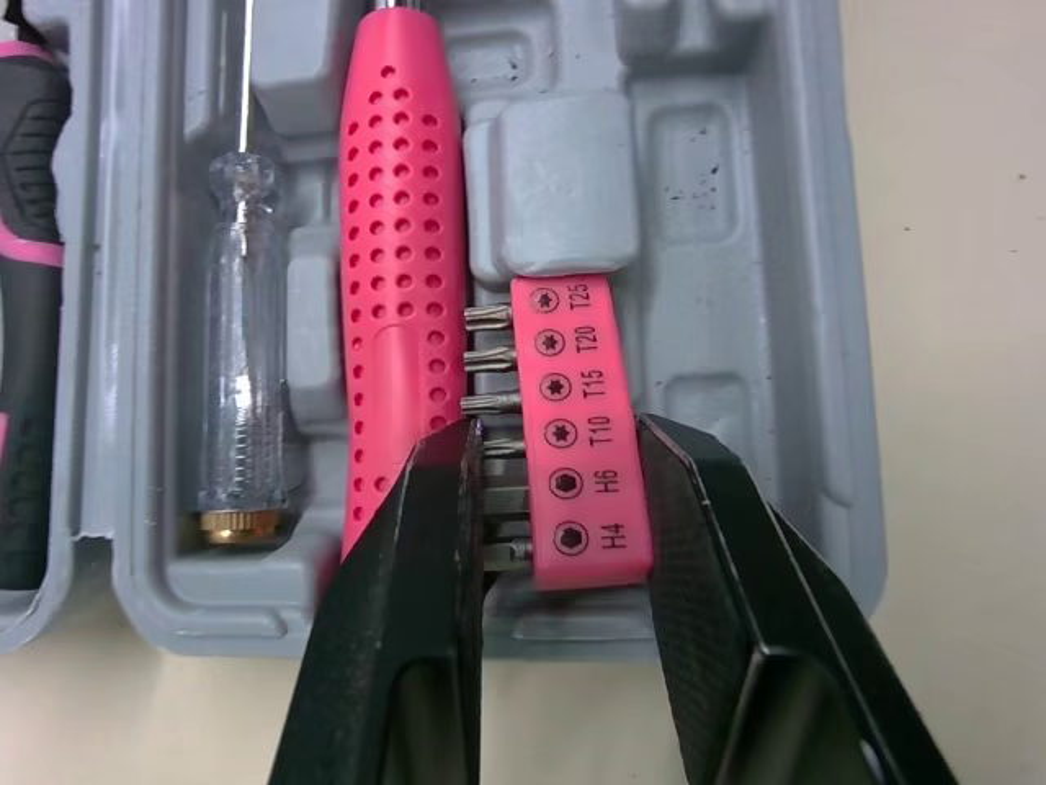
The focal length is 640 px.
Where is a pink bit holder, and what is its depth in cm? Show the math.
Pixel: (582, 426)
Edge pixels: (569, 275), (595, 587)
Span in the image = sqrt((595 - 569)^2 + (587 - 275)^2) = 313 px
Real span: about 4.8 cm
Distance from the camera = focal length * real span / span in the image = 640 * 4.8 / 313 = 9.8 cm
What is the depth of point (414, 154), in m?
0.105
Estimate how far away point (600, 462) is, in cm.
9.3
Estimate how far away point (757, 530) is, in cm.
6.8
